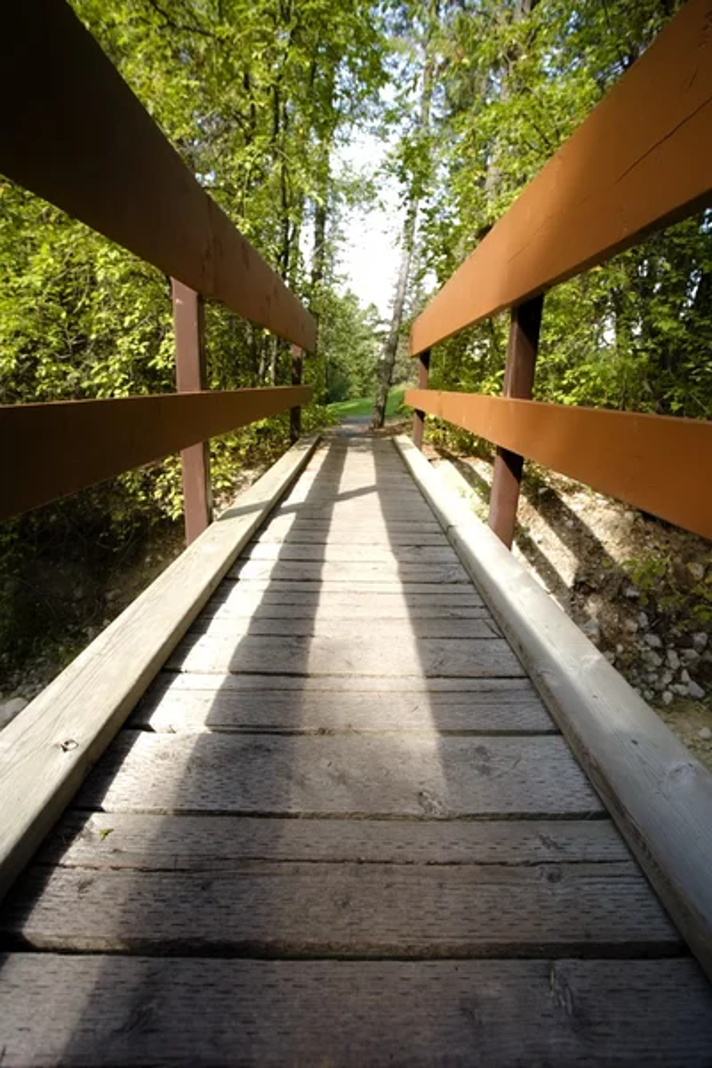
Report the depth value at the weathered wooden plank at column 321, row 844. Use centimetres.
around 133.9 centimetres

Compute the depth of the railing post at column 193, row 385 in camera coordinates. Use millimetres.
around 2129 millimetres

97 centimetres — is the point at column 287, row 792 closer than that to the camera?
no

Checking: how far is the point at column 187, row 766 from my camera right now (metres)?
around 1.452 metres

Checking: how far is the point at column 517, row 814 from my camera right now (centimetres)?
around 138.6 centimetres

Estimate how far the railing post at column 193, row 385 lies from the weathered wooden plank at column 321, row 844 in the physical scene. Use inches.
around 59.1 inches

